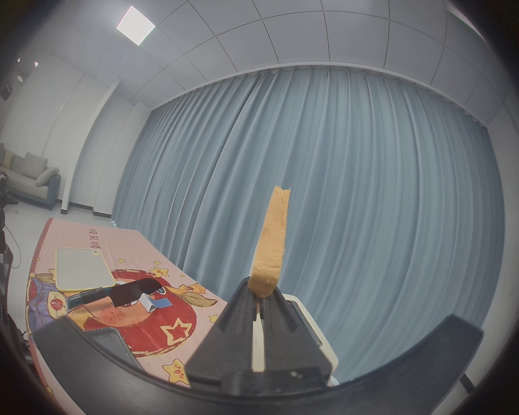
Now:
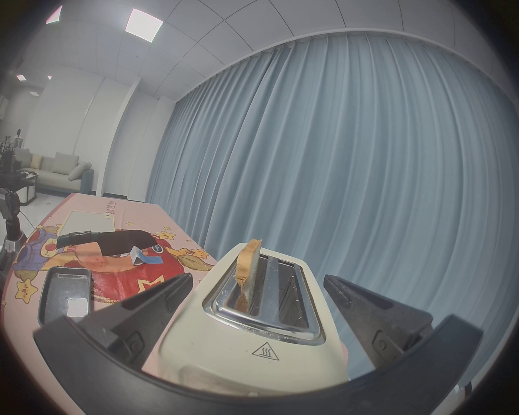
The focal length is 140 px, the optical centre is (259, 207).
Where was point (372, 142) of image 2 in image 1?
[341, 179]
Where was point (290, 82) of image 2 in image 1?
[272, 112]
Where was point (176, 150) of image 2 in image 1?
[150, 164]
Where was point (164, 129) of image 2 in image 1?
[137, 137]
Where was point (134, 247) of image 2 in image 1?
[143, 294]
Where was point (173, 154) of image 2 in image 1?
[146, 167]
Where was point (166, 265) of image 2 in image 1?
[176, 306]
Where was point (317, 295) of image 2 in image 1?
[312, 322]
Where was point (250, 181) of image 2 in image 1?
[230, 207]
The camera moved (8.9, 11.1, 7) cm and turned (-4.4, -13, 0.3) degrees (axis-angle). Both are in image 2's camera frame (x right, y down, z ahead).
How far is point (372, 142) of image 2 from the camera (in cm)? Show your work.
In image 1: (341, 179)
Lens distortion: too large to triangulate
Depth ≈ 57.7 cm
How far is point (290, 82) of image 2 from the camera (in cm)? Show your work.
In image 1: (272, 112)
Lens distortion: too large to triangulate
Depth ≈ 93.7 cm
